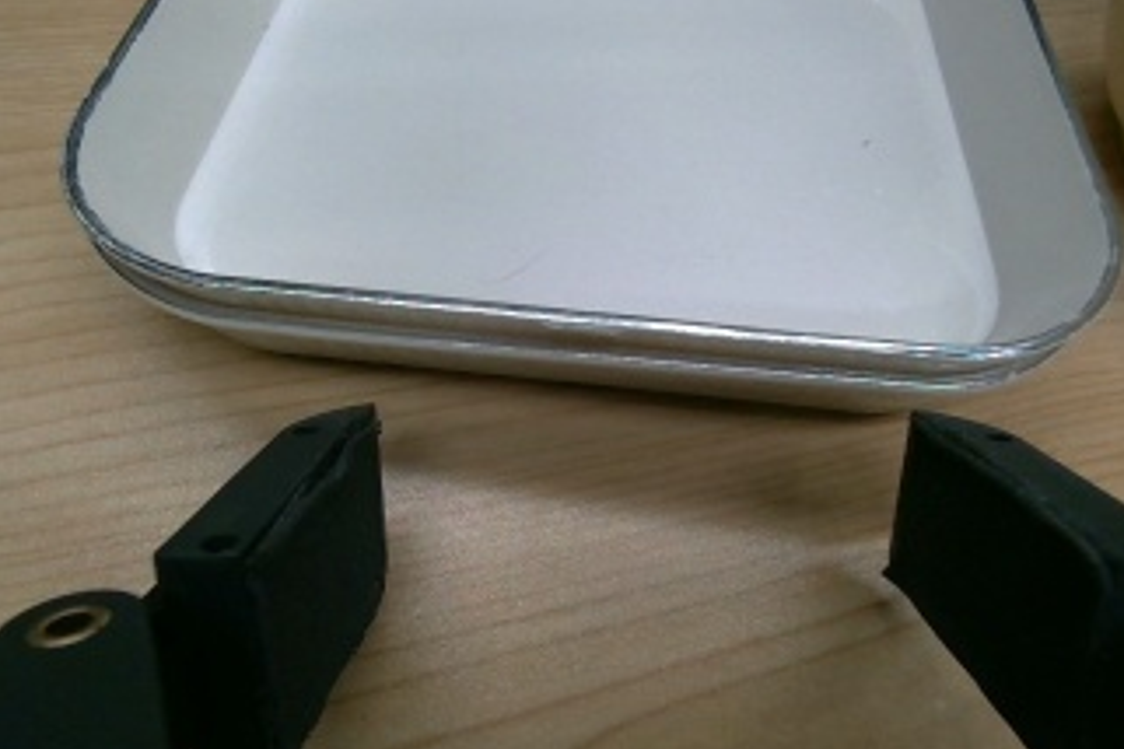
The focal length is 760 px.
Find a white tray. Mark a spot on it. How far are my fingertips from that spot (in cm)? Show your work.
Where the fingertips would meet: pixel (633, 464), depth ≈ 11.4 cm
White tray: pixel (744, 194), depth ≈ 13.6 cm
Forward = object depth − fingertip depth = 13.6 − 11.4 = 2.2 cm
Right of the fingertips ≈ 2.2 cm
Down from the fingertips ≈ -4.7 cm
Total distance = √(forward² + right² + down²) = √(2.2² + 2.2² + (-4.7)²) = 5.6 cm
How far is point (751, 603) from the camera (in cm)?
10.5
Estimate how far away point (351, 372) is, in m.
0.12
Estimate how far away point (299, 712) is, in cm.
6.9
